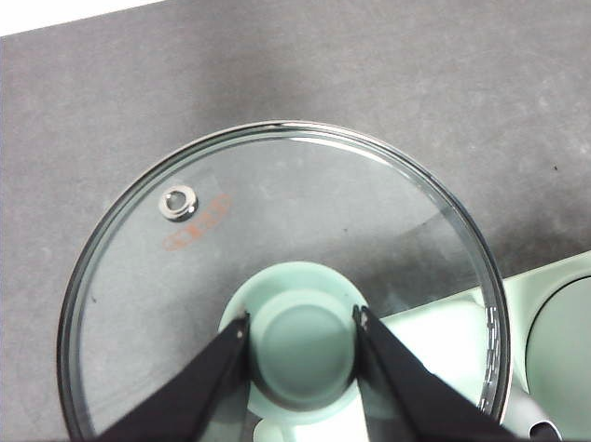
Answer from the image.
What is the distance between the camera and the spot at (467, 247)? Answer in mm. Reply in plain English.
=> It's roughly 172mm from the lens.
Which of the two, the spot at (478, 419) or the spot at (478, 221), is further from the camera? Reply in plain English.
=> It's the spot at (478, 221).
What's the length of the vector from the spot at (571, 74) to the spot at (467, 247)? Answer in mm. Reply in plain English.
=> approx 395mm
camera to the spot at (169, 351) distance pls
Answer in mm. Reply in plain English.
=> Looks like 364mm.
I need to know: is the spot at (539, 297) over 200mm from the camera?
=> yes
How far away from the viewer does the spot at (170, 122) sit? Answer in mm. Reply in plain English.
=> Somewhere near 418mm.
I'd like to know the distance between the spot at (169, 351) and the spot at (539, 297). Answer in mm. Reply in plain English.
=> Somewhere around 306mm.
